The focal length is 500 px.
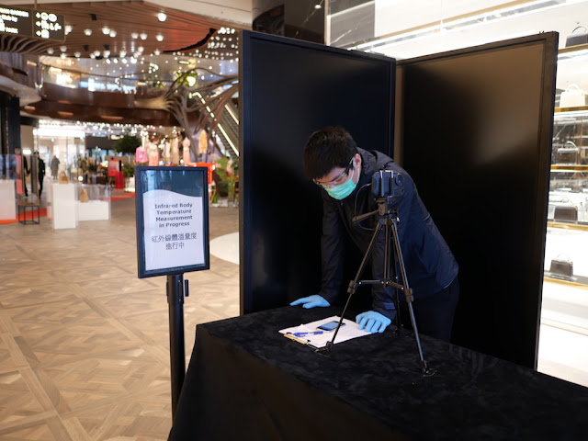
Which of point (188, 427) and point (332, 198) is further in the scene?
point (332, 198)

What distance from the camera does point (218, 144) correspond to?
75.0ft

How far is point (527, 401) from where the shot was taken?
1237 mm

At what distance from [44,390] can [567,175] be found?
3.31 metres

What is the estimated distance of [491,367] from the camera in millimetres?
1436

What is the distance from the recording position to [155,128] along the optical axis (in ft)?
89.9

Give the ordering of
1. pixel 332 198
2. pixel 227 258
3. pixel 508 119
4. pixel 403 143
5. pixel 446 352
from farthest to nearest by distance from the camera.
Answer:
pixel 227 258, pixel 403 143, pixel 508 119, pixel 332 198, pixel 446 352

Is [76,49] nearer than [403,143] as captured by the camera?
No

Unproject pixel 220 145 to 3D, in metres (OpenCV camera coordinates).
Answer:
(-3.37, -3.46, 23.11)

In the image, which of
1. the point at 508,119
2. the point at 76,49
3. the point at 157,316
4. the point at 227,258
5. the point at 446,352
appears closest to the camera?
the point at 446,352

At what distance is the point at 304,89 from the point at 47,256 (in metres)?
5.73

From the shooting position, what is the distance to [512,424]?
1.13 metres

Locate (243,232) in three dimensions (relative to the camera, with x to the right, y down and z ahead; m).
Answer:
(-0.21, 0.05, 2.14)

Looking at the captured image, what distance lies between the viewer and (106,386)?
2.82 m

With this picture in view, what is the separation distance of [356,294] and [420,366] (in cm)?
119

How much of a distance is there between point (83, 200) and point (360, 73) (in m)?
10.1

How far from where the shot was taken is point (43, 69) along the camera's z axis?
20.8m

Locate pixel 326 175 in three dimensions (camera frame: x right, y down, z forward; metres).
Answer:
(0.11, -0.15, 1.66)

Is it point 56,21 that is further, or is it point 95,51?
point 95,51

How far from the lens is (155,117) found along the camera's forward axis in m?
23.3

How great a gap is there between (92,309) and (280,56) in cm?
313

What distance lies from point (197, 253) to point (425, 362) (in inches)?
38.4

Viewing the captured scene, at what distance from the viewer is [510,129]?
2.39 metres
